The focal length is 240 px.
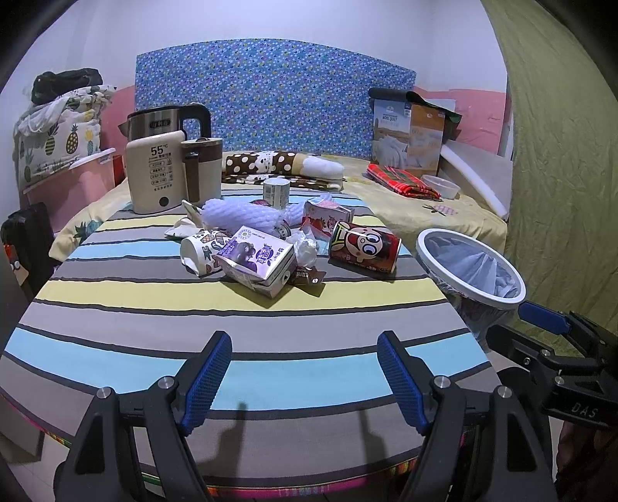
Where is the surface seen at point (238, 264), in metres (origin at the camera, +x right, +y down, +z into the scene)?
(-0.068, -0.006, 0.232)

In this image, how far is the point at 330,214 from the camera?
338 millimetres

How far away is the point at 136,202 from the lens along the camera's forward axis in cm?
38.9

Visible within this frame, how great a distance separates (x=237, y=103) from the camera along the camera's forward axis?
1.177 meters

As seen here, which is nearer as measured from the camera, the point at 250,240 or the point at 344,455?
the point at 344,455

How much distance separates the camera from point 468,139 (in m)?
1.077

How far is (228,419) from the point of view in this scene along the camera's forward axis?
0.134 metres

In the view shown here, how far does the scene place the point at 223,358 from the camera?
0.103 metres

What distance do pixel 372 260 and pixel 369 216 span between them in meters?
0.218

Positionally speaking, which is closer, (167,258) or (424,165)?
(167,258)

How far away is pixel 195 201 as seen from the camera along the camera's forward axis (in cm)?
39.3

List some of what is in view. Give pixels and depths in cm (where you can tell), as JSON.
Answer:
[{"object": "red cartoon can", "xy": [365, 247], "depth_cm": 28.0}, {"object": "brown-lidded jug", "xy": [203, 170], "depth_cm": 39.0}, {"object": "tipped paper cup", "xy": [197, 253], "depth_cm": 24.8}, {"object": "green curtain", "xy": [559, 154]}, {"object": "pink carton", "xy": [328, 216], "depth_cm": 34.1}, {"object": "dotted cushion", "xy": [281, 165], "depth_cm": 82.8}]

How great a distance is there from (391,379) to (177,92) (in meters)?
1.718

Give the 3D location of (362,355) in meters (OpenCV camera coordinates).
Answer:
(0.049, 0.074, 0.194)

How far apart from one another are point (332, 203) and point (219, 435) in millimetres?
328

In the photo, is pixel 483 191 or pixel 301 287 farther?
pixel 483 191

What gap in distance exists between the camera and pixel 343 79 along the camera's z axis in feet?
3.922

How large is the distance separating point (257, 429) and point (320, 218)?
0.291 meters
